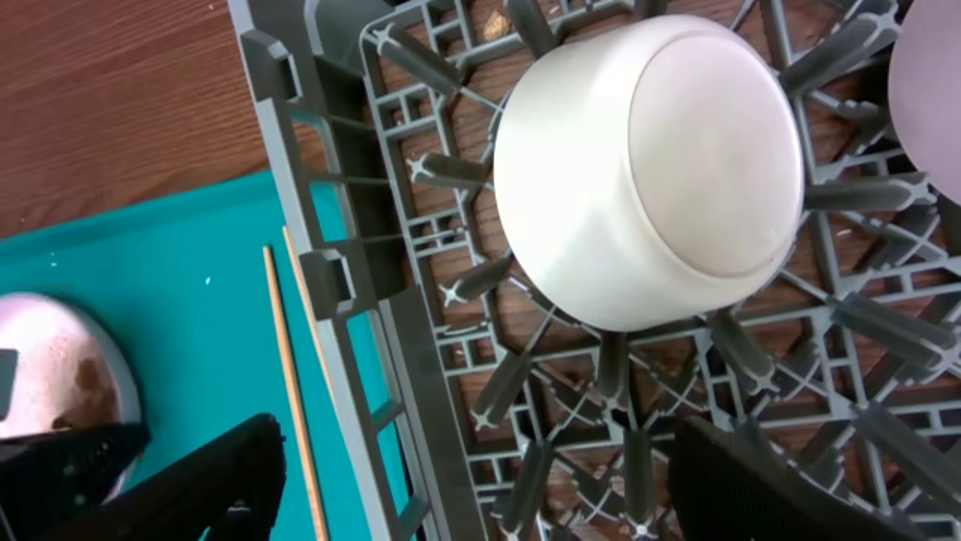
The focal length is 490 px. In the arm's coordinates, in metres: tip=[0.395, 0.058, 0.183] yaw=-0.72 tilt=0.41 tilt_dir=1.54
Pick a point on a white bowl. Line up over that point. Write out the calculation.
White bowl: pixel (646, 167)
Going straight down, the gripper lands at: (564, 296)
Error right in the image ≈ 0.033 m
Error up in the image ≈ 0.059 m
Image right, in the arm's axes = (cos(yaw), sin(yaw)) = (cos(-0.72), sin(-0.72)) = (0.752, -0.659)
Image up, in the arm's axes = (-sin(yaw), cos(yaw)) = (0.659, 0.752)
Move = error right * image right + error up * image up = 0.033 * (0.752, -0.659) + 0.059 * (0.659, 0.752) = (0.064, 0.023) m
Goal = tip + move = (0.395, 0.058) + (0.064, 0.023) = (0.459, 0.081) m
Length of the move = sqrt(0.064^2 + 0.023^2) = 0.068 m
Lined up before the move (within 0.02 m)? 0.068 >= 0.02, so no
